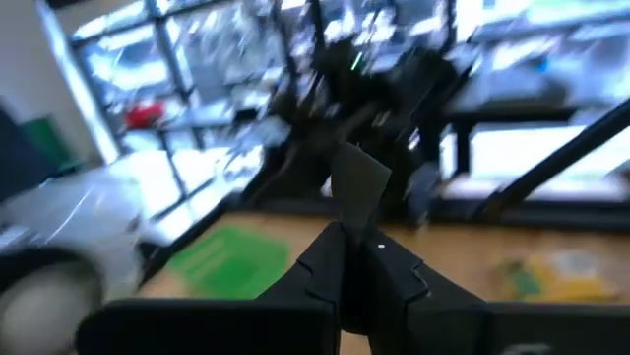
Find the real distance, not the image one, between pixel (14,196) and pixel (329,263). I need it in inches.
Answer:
188.3 in
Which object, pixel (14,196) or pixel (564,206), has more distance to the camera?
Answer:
Pixel (14,196)
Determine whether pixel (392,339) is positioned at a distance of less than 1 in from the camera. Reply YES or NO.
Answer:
NO
